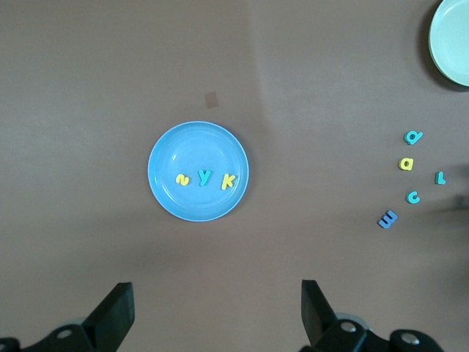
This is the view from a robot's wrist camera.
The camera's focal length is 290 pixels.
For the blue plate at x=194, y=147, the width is 20 cm.
